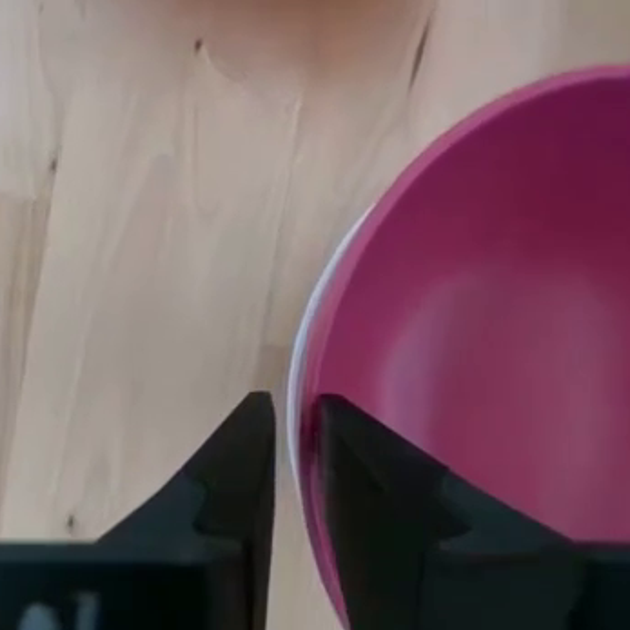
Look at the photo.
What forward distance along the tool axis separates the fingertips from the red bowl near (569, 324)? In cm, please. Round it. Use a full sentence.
Depth-wise, along the approach, the red bowl near (569, 324) lies in front of the fingers by 5 cm.
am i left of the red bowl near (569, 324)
yes
